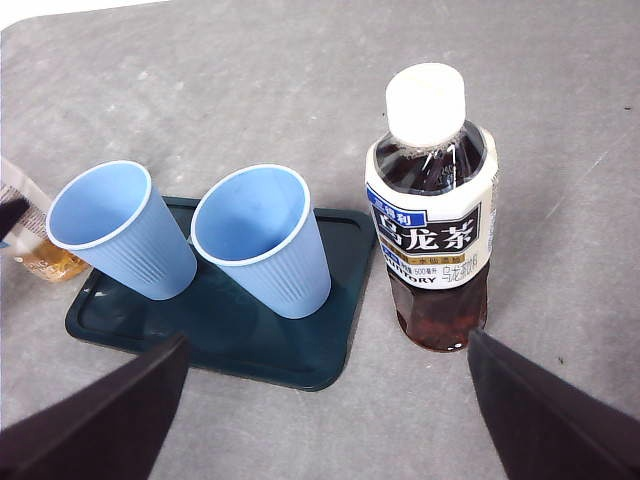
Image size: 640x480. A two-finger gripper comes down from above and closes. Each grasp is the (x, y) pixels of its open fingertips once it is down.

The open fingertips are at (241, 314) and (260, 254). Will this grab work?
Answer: Yes

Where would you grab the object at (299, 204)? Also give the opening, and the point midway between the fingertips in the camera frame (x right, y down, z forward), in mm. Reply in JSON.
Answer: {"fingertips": [[205, 262], [317, 200]], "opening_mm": 90, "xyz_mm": [-47, -5, 320]}

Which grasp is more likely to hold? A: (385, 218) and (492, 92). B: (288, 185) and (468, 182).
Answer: A

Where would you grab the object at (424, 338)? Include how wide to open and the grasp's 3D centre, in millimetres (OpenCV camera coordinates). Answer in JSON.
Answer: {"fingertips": [[347, 199], [514, 101]], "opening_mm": 88, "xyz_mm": [46, -39, 199]}

